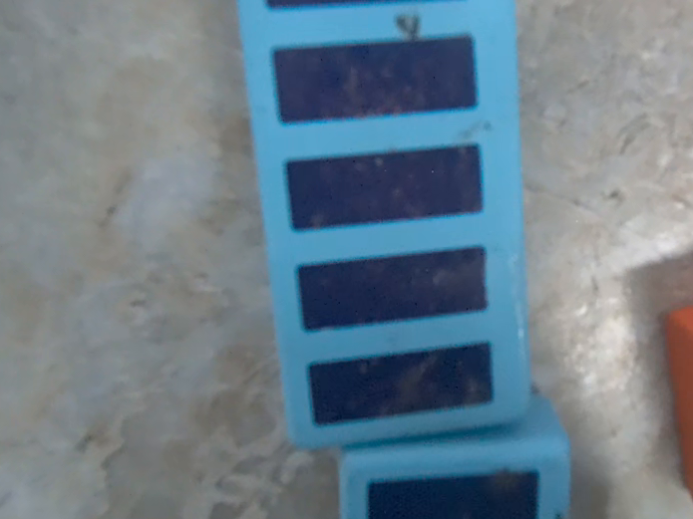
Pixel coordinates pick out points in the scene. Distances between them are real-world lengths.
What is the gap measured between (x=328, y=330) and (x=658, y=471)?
0.190 ft

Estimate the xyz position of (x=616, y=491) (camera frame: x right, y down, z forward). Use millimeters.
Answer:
(42, 33, 99)

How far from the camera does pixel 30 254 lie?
0.307 feet

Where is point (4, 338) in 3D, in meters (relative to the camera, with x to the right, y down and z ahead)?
(-0.042, 0.009, 0.097)

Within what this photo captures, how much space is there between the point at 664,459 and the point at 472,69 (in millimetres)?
65

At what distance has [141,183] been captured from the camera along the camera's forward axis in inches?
3.56

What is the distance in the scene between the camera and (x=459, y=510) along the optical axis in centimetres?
8.2

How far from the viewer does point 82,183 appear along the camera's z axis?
0.091 meters

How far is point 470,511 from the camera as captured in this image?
3.24 inches

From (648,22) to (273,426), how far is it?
2.85 inches

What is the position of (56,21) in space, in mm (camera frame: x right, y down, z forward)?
(-33, -27, 86)

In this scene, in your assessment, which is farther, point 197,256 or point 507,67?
point 197,256

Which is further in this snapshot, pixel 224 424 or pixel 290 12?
pixel 224 424

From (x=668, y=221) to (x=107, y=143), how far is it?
2.93 inches

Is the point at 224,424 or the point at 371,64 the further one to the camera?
the point at 224,424

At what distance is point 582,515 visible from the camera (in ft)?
0.329

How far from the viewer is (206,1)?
0.276 ft

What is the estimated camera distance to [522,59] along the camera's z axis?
0.274ft

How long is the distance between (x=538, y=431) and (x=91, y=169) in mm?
63

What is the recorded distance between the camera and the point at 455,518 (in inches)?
3.25
